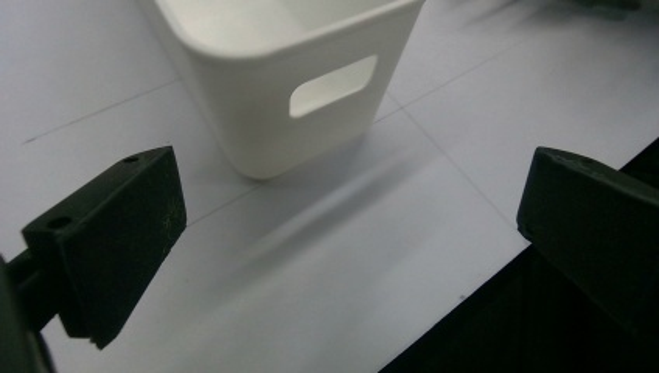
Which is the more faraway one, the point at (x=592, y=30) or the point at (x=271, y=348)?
the point at (x=592, y=30)
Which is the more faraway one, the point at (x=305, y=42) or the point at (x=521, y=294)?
the point at (x=521, y=294)
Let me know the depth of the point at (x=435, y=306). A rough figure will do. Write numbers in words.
one hundred sixty-five millimetres
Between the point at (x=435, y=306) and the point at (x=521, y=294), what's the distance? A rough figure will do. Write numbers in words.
forty-five millimetres
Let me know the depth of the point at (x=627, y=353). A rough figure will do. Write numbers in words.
one hundred sixty-one millimetres
